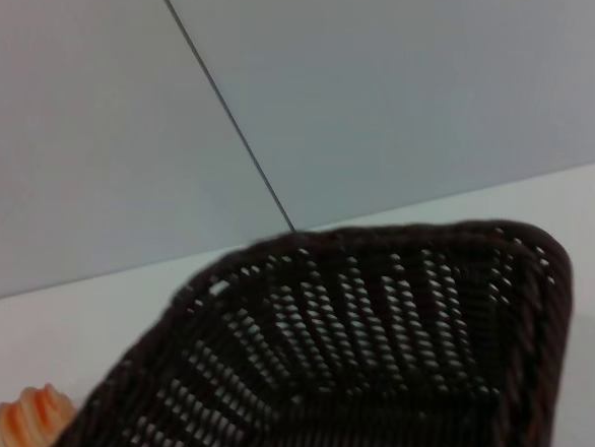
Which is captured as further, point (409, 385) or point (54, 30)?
point (54, 30)

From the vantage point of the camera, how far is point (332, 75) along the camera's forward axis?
42.3 cm

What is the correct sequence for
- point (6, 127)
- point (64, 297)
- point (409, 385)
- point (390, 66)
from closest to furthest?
point (409, 385) < point (390, 66) < point (6, 127) < point (64, 297)

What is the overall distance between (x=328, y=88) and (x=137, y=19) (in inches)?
5.43

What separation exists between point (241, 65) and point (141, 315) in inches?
8.73

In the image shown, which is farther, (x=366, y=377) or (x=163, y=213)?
(x=163, y=213)

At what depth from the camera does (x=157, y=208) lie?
53.1 centimetres

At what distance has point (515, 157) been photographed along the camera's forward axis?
43.6cm

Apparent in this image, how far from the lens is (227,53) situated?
42.8 centimetres

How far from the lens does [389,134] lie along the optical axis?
1.452 ft

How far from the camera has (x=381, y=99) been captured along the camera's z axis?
42.7cm

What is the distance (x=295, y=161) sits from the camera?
47.3cm

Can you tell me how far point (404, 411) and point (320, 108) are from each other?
0.714 feet

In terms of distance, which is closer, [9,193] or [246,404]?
[246,404]

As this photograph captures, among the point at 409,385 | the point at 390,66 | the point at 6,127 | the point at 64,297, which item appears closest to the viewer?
the point at 409,385

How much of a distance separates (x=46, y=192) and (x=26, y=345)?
0.14 meters

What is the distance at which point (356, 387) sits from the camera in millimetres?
360

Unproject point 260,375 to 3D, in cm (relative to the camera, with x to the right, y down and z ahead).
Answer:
(-2.3, 9.3, 37.5)

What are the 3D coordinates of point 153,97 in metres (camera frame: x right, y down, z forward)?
(-0.106, -0.094, 0.462)

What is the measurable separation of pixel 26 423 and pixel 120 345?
0.350 ft

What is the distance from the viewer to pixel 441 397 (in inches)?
12.96

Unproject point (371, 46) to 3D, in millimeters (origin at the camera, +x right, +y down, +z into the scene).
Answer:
(48, -116, 405)

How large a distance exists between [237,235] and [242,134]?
0.10 m
